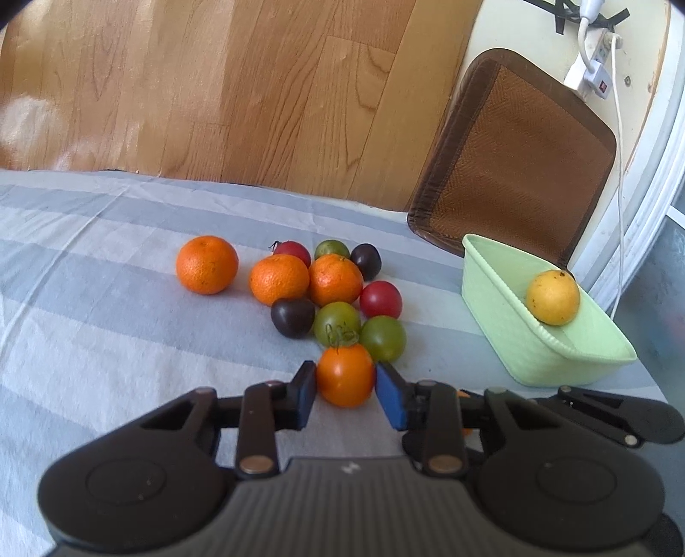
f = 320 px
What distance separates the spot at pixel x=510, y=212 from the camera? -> 46.1 centimetres
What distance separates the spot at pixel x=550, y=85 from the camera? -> 31.7 centimetres
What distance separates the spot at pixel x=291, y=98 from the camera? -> 33.8 centimetres
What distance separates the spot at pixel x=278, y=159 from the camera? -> 38.5 centimetres
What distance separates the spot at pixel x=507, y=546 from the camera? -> 3.4 centimetres
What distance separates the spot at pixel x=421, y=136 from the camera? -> 38.5 centimetres
